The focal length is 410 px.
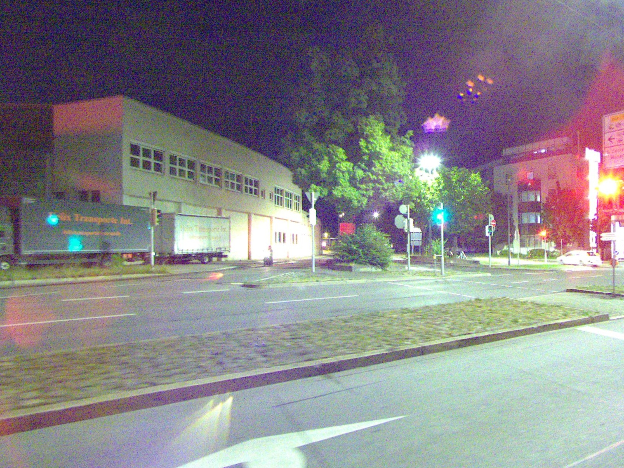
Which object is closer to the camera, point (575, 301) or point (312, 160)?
point (575, 301)

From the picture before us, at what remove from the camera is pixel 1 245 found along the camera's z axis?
838 inches

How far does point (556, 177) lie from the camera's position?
62809mm

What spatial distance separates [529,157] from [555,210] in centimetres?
1109

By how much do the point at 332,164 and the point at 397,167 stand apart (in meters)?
5.43

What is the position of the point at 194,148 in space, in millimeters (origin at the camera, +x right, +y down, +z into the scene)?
(-10205, -7191, 36792)

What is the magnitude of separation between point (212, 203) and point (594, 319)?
115 ft

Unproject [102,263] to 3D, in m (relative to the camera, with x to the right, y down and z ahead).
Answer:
(-10.69, 1.48, 21.87)

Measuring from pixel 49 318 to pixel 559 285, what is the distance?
15318 millimetres

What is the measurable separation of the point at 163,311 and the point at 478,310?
640cm

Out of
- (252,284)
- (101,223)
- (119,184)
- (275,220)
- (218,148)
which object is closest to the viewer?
(252,284)

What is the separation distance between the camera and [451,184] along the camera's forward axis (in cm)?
3938

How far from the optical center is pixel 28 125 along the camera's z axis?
111ft

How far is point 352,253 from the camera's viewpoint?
2502 centimetres

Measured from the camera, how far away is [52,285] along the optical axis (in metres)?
14.2

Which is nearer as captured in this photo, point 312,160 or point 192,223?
point 312,160

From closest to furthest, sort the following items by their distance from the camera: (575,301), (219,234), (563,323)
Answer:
(563,323) → (575,301) → (219,234)

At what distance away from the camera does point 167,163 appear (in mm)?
33879

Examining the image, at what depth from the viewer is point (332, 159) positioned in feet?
80.0

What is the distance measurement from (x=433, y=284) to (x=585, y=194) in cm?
6568

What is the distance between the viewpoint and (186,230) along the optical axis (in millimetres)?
31207

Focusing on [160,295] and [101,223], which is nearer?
[160,295]

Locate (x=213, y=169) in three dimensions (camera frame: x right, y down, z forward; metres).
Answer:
(-9.23, -5.83, 39.41)
